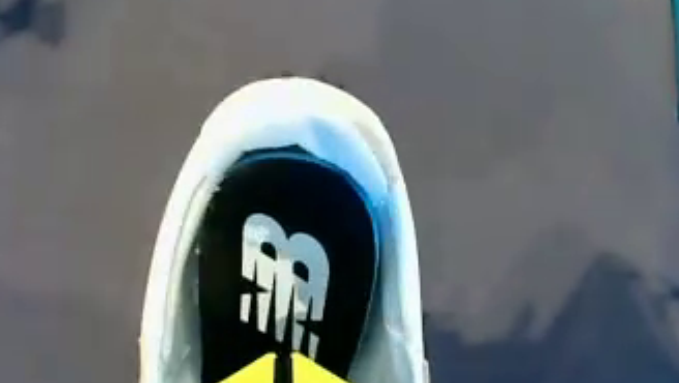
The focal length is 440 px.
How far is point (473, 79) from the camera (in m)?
0.223
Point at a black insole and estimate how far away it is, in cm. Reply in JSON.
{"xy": [286, 241], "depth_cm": 13.5}
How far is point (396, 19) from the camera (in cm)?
22.7
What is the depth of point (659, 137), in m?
0.219
